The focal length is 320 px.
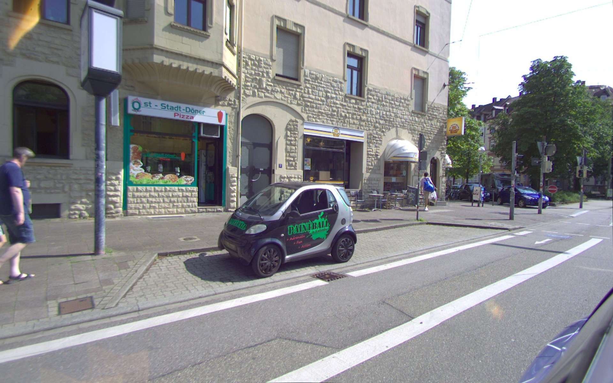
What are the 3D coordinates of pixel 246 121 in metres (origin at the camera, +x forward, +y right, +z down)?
(11.96, -2.09, -2.42)

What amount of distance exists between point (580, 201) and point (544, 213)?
16.6m

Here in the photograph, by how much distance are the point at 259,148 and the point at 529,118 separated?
30288 millimetres

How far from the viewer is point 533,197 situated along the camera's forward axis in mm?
21592

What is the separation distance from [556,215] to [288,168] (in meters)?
14.0

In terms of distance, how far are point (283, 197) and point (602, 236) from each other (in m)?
10.7

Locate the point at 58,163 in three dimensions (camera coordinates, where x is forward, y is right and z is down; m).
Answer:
(8.53, -6.57, -0.63)

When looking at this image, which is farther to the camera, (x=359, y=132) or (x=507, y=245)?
(x=359, y=132)

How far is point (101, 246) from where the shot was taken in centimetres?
563

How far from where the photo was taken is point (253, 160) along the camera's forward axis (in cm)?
1221

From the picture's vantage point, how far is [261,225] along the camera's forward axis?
547 cm

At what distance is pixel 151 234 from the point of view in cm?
729

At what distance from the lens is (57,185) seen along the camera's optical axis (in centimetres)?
857

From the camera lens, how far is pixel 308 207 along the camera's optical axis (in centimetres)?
689

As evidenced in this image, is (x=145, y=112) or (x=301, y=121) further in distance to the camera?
(x=301, y=121)

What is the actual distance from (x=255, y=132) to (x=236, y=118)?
41.6 inches

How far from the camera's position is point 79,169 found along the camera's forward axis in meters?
8.83

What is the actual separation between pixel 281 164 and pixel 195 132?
11.6ft

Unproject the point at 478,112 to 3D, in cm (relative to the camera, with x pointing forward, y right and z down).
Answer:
(7648, 4237, -1759)

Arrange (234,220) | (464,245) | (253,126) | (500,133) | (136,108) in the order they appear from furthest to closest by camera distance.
(500,133) > (253,126) > (136,108) > (464,245) > (234,220)

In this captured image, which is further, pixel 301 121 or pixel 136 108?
pixel 301 121

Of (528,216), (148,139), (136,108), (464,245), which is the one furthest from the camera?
(528,216)

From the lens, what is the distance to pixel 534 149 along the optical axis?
107 ft
